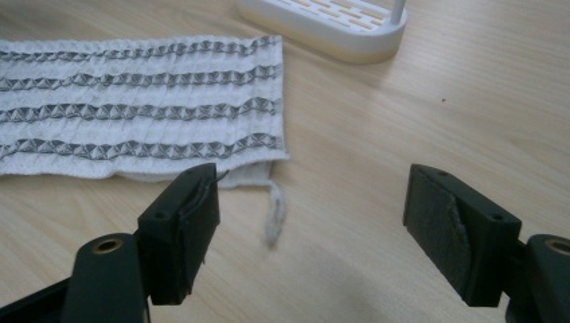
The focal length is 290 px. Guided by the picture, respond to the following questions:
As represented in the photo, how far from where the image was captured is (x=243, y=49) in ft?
0.76

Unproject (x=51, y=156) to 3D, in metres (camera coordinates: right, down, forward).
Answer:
(-0.143, -0.003, 0.179)

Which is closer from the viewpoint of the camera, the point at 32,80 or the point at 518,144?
the point at 518,144

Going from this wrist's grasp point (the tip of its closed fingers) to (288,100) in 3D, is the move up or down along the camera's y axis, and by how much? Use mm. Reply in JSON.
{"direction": "up", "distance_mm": 50}

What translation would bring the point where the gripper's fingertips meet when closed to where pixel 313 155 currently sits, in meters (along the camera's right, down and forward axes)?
(0.009, -0.010, 0.067)

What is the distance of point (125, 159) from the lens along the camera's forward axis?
0.568 feet

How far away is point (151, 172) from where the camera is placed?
0.546 ft

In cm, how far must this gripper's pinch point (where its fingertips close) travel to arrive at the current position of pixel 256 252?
5.7

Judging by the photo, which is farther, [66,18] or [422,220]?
[66,18]

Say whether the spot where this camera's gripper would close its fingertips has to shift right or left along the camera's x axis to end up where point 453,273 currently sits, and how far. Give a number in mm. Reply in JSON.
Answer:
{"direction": "right", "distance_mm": 35}

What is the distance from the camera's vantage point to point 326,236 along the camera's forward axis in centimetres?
15.0

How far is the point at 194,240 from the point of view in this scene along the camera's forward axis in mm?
74

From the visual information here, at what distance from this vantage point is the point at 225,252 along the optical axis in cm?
14.7

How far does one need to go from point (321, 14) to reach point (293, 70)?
66 millimetres

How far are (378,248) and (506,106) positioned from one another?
139 mm

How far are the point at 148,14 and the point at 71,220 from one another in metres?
0.22

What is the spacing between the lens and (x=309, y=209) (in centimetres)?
15.9

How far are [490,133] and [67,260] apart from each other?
0.826 ft

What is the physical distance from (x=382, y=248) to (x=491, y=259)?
0.265ft

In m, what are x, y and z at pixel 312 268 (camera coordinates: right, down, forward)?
(0.013, 0.052, 0.141)

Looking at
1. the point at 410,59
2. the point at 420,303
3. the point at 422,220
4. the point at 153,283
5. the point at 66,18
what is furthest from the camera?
the point at 66,18

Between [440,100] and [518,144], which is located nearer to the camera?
[518,144]

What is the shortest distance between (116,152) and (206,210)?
0.13m

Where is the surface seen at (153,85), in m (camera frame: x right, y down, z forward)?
(-0.097, -0.056, 0.216)

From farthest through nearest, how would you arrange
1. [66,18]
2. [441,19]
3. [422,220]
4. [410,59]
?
[66,18] > [441,19] > [410,59] > [422,220]

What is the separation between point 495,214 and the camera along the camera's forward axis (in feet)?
0.22

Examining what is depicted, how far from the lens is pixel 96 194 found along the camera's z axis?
171 millimetres
